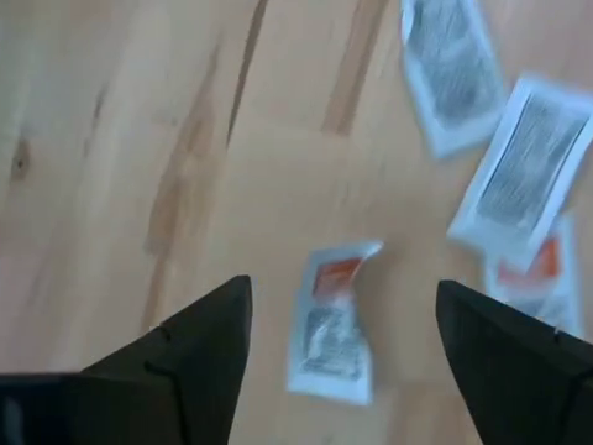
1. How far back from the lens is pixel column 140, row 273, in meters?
Depth: 0.163 m.
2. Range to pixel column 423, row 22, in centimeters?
Its depth is about 14.2 cm.
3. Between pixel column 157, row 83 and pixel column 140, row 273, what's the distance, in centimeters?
It comes to 7.6 cm.
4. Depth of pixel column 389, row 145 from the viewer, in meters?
Looks like 0.146 m.
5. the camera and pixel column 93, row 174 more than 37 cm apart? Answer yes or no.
no
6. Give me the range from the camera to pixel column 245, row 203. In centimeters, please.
15.5 cm or so.
